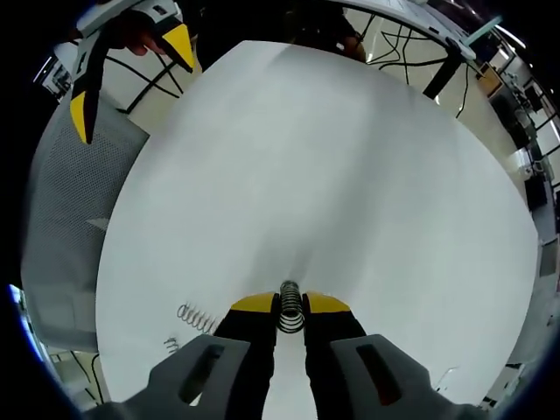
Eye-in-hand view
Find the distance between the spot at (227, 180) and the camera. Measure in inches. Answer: 7.1 in
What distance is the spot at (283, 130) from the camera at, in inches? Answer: 7.6 in
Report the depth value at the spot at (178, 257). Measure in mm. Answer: 164 mm
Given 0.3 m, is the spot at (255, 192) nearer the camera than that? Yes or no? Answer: Yes
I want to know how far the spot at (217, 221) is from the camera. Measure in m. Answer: 0.172 m
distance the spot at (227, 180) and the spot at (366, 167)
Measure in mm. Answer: 149 mm
